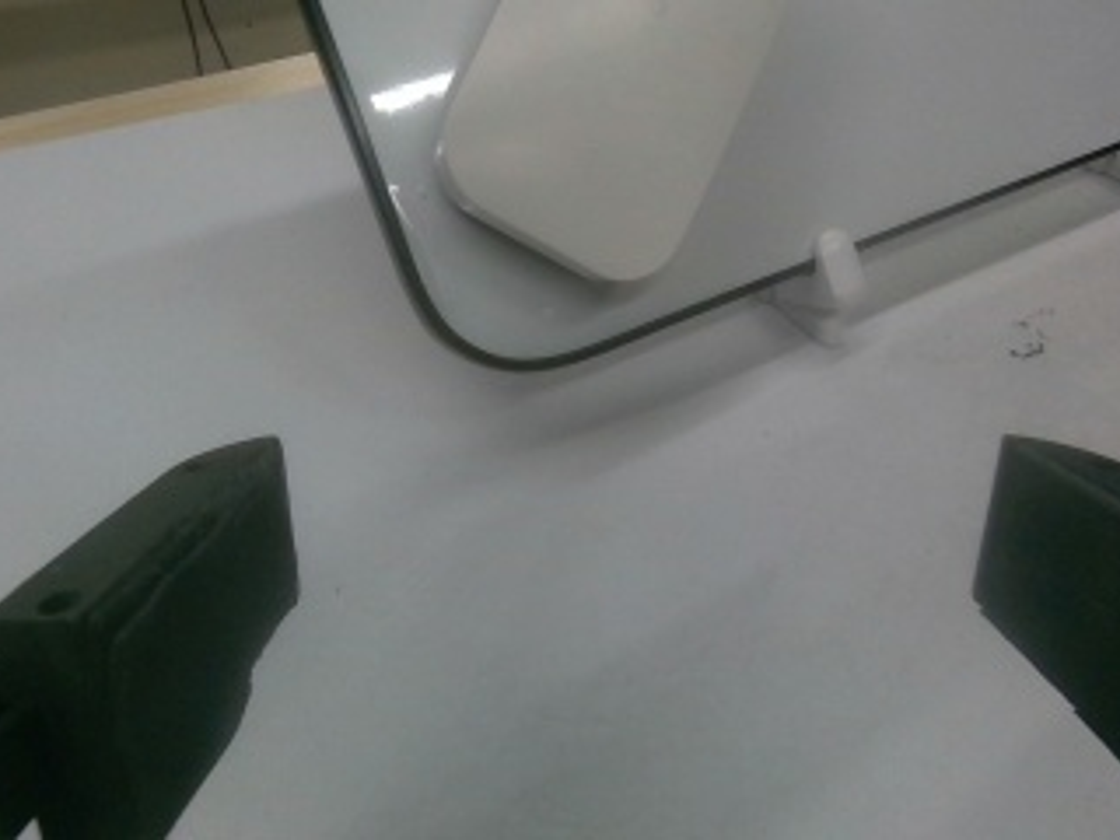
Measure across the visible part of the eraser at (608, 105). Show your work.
Real size ≈ 6.3 cm
Edge pixels: (475, 46), (721, 156)
Size in pixels = √((721 - 475)² + (156 - 46)²) = 269 px
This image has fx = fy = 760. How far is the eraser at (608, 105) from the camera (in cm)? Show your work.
Depth = focal length · real size / size in pixels = 760 · 6.3 / 269 = 17.8 cm
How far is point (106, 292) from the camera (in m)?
0.27
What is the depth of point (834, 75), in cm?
22.2
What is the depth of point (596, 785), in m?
0.16
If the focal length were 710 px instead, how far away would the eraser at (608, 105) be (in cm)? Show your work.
Depth = focal length · real size / size in pixels = 710 · 6.3 / 269 = 16.6 cm
